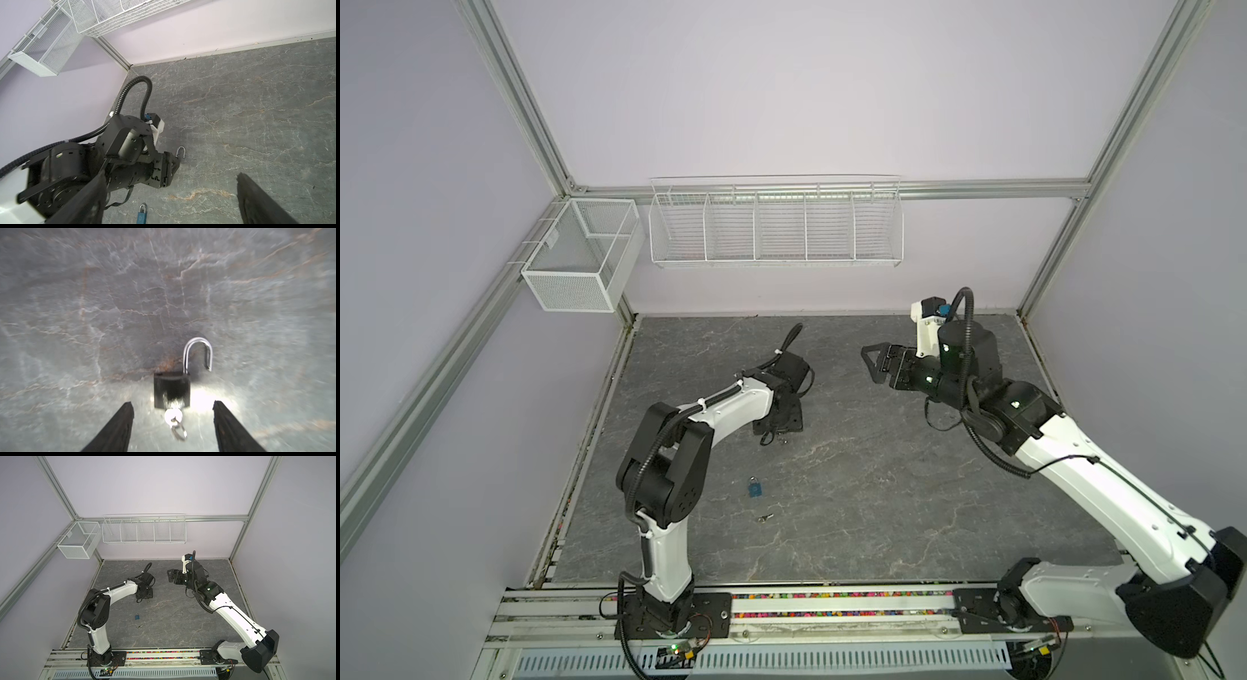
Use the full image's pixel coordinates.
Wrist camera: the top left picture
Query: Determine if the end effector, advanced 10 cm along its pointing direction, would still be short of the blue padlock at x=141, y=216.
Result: yes
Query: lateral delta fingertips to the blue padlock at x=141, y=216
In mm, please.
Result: 78 mm to the left
